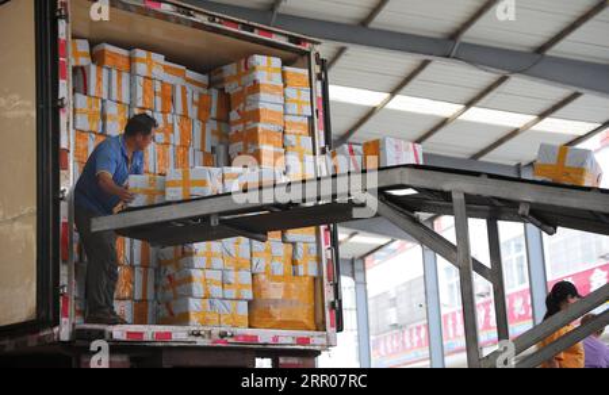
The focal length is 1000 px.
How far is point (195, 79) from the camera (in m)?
8.117
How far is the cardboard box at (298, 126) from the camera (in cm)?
804.7
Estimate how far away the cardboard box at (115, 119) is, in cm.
740.6
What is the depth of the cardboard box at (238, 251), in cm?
753.5
